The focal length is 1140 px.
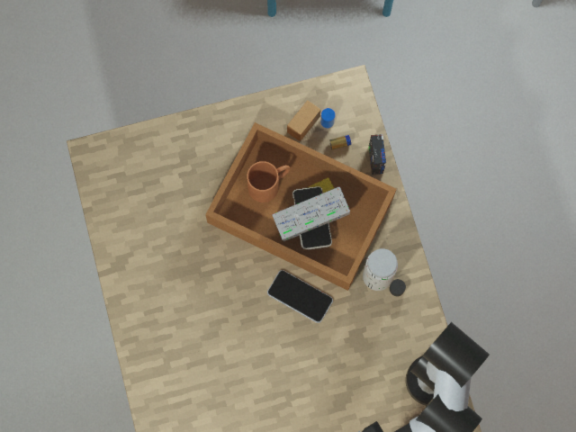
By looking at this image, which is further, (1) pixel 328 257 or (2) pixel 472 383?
(2) pixel 472 383

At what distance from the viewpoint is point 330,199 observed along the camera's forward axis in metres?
2.671

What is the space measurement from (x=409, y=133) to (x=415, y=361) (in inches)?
46.53

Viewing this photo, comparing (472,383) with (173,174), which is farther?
(472,383)

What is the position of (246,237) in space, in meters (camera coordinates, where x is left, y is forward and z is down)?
(0.100, 2.731, 0.051)

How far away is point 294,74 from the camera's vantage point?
3.730 m

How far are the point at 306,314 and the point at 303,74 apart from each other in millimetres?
1228

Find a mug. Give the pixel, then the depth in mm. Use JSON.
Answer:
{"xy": [265, 180], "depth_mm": 2810}

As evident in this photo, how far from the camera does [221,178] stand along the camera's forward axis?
281.7 cm

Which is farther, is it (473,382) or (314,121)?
(473,382)

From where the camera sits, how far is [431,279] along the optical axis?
275.2 cm

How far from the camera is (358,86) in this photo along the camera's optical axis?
2886 mm

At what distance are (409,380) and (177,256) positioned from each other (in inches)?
24.61

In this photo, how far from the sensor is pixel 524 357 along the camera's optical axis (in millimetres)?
3483

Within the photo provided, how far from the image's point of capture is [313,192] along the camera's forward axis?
276.6 centimetres

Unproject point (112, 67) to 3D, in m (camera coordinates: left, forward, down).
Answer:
(0.571, 3.732, -0.486)

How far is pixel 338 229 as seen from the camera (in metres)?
2.781

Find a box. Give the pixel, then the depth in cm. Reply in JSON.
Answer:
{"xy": [311, 213], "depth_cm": 267.0}

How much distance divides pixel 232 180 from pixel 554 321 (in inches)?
50.28
